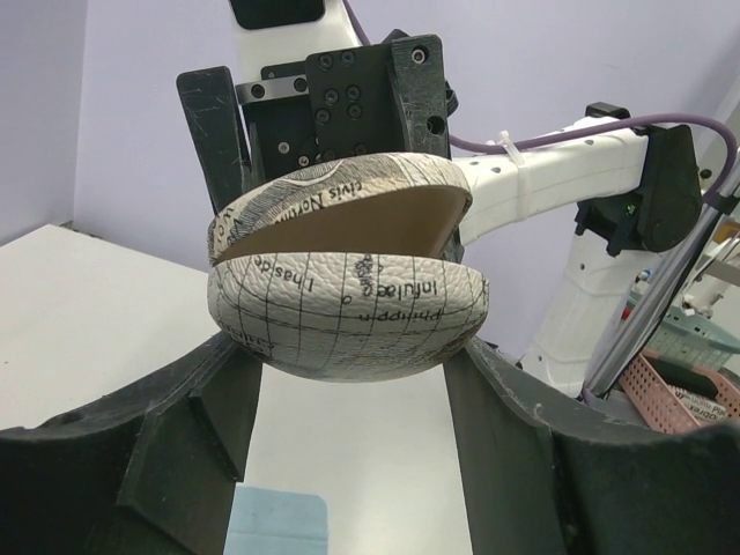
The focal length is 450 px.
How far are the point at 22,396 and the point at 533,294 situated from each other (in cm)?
76.4

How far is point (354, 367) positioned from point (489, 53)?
0.683 metres

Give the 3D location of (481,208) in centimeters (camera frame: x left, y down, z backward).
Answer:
(-7.8, -5.4, -33.3)

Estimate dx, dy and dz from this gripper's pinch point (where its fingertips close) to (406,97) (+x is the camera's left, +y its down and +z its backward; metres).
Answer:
(-0.018, -0.094, -0.041)

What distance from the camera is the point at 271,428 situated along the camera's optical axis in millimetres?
532

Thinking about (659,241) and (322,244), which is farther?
(659,241)

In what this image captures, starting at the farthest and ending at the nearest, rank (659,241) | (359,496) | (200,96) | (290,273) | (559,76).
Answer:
(559,76)
(359,496)
(659,241)
(200,96)
(290,273)

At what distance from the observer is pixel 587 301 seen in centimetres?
46.1

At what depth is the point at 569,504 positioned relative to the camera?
0.202 ft

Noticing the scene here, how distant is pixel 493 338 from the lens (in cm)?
89.1

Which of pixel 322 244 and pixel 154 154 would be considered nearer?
pixel 322 244

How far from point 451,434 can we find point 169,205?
0.614m

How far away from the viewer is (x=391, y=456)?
55.8 cm

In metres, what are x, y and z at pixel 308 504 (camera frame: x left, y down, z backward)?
(0.069, 0.228, -0.461)

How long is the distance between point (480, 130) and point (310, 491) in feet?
1.882

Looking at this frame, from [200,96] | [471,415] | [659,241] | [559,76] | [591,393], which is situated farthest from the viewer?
[591,393]

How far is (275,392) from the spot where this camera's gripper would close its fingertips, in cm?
47.1

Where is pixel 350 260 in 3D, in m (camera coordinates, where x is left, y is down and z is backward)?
(0.005, -0.004, -0.093)

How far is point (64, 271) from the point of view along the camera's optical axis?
65.3 centimetres

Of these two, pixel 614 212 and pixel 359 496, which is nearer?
pixel 614 212

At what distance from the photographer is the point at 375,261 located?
0.306 ft

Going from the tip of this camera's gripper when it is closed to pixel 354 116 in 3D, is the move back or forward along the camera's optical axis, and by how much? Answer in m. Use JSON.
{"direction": "forward", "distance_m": 0.058}

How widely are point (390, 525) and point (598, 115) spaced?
45.1 centimetres

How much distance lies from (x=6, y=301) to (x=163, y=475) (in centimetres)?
64.5

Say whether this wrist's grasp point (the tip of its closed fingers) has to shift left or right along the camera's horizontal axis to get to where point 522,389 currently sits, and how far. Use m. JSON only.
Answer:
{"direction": "right", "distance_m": 0.034}

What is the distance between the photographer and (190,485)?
0.292 ft

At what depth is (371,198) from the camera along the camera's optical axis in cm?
9.8
